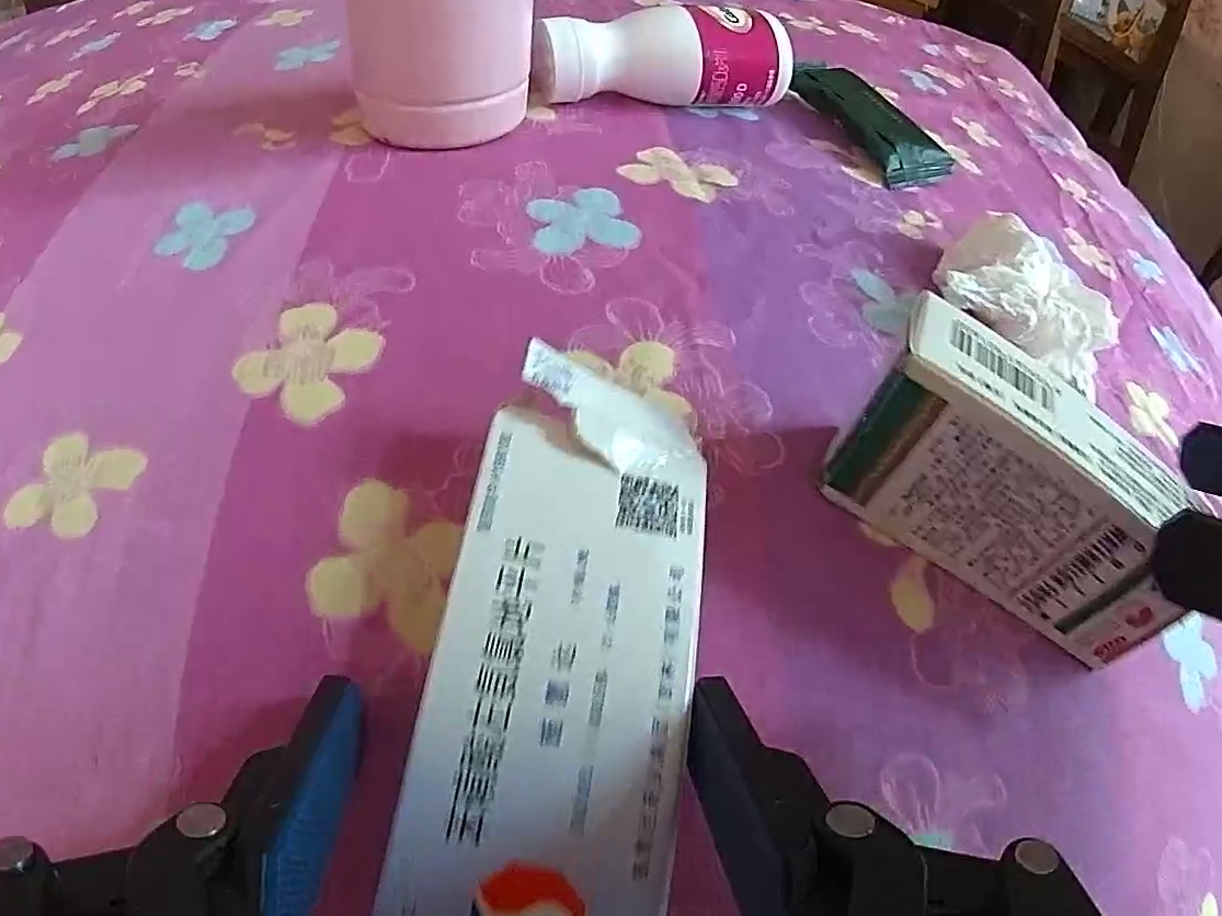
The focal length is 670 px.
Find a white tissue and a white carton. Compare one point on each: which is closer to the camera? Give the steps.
White tissue: pixel (998, 273), depth: about 17.2 cm
White carton: pixel (529, 851), depth: about 9.8 cm
Depths: 9.8 < 17.2
Answer: white carton
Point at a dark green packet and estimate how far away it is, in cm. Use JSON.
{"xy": [906, 155], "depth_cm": 23.5}
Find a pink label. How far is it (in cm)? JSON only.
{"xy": [737, 41], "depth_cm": 21.8}
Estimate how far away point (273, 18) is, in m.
0.319
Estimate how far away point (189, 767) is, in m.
0.117
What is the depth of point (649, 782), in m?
0.104
